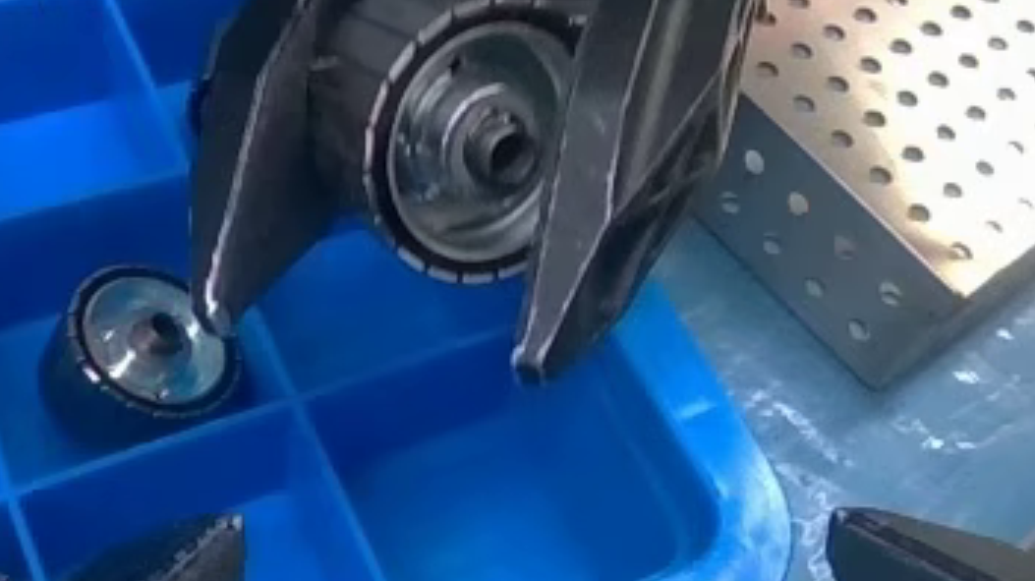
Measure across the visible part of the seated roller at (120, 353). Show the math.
Actual span ≈ 3.1 cm
Endpoints: (72, 300), (182, 422)
Span in pixels = √((182 - 72)² + (422 - 300)²) = 164 px
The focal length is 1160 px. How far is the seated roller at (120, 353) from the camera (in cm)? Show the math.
Depth = focal length · actual span / span in pixels = 1160 · 3.1 / 164 = 21.9 cm
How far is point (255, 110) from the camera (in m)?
0.151
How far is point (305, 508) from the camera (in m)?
0.218
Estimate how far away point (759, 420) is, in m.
0.274
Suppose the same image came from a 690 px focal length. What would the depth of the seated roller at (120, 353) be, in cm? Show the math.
Depth = focal length · actual span / span in pixels = 690 · 3.1 / 164 = 13.0 cm
